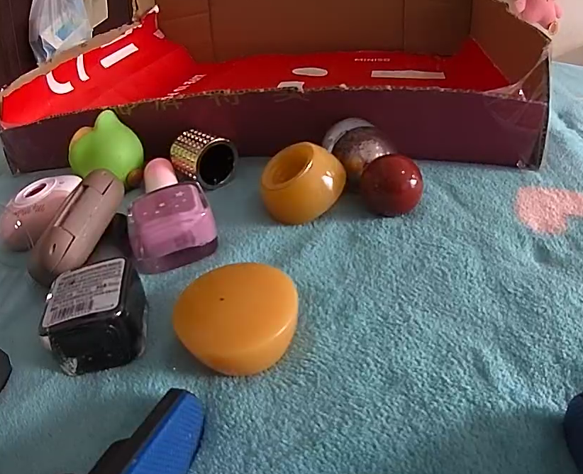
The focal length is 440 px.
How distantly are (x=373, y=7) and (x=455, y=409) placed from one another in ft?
1.35

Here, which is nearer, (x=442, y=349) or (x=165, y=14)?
(x=442, y=349)

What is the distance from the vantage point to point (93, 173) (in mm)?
162

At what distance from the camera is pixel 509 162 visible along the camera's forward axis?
20.8cm

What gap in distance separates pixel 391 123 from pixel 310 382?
0.14 m

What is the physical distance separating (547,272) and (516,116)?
0.282ft

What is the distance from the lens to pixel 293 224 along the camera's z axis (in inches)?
7.17

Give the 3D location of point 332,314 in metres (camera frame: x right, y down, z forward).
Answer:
(0.013, 0.025, 0.137)

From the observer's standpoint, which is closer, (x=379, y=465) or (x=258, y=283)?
(x=379, y=465)

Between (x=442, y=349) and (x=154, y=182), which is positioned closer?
(x=442, y=349)

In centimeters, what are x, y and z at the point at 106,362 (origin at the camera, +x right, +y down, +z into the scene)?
(-6.1, 3.8, 12.7)

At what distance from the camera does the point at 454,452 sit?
0.299ft

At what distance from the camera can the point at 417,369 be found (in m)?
0.12

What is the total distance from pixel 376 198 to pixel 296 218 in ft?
0.11

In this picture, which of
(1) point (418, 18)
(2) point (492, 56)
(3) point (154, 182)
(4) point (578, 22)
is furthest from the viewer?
(4) point (578, 22)

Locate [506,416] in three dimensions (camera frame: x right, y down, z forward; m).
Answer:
(0.055, 0.047, 0.097)

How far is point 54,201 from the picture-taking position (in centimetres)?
19.1

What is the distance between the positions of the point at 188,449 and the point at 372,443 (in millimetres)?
47

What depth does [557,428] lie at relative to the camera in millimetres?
90

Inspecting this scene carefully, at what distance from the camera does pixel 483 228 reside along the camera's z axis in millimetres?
166

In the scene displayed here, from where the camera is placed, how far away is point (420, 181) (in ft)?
0.57

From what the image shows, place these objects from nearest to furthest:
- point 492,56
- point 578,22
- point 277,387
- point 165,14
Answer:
point 277,387
point 492,56
point 165,14
point 578,22

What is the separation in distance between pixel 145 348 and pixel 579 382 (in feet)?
0.44
